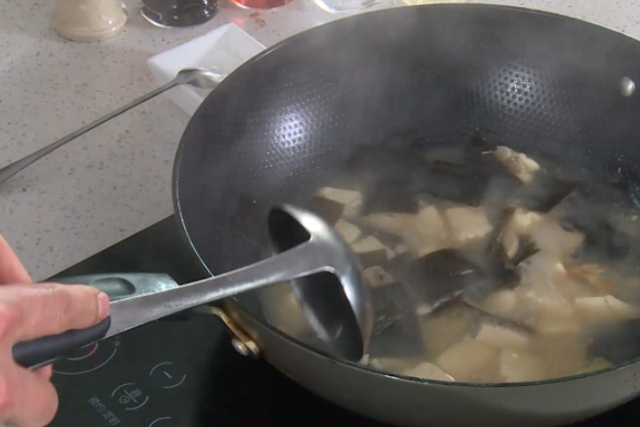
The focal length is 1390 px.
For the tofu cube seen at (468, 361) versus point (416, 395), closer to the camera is point (416, 395).
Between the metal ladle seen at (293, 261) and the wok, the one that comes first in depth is the metal ladle.
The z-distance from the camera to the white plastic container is 81 cm.
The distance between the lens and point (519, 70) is 81 cm.
